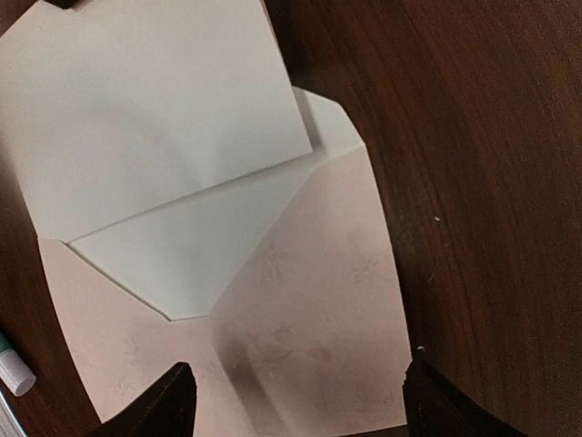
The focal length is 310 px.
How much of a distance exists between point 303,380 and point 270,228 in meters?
0.062

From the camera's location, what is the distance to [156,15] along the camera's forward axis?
0.089 metres

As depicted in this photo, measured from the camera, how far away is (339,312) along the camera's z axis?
111 millimetres

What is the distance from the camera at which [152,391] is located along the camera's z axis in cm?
7.0

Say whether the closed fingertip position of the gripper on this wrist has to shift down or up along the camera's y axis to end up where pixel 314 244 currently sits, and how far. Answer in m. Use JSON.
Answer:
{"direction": "up", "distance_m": 0.045}

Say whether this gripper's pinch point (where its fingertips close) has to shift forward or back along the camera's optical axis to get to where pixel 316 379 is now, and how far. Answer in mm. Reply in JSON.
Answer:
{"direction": "forward", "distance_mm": 20}

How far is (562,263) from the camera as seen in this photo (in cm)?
10.3

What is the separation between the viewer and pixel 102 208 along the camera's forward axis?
11.4cm

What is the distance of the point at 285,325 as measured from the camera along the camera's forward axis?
4.41 inches

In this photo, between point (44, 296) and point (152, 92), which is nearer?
point (152, 92)

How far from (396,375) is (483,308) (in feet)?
0.147

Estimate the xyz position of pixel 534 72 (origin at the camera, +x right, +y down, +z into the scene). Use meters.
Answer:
(0.111, -0.067, 0.103)

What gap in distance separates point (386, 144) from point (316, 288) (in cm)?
5.9

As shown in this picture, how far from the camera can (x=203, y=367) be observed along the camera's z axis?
115 millimetres

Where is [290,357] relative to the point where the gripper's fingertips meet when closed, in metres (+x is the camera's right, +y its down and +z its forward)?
(-0.004, 0.000, 0.020)

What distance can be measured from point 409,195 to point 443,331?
2.22 inches

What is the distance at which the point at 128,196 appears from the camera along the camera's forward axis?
0.369 ft

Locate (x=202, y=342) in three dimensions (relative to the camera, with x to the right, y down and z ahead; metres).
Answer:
(-0.038, 0.051, 0.115)

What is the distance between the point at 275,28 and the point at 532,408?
219 mm

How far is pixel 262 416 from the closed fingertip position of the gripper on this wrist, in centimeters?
4.1

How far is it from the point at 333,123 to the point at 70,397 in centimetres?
19.8

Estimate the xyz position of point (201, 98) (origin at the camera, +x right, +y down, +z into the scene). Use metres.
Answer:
(-0.034, -0.042, 0.102)

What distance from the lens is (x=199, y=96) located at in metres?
0.102
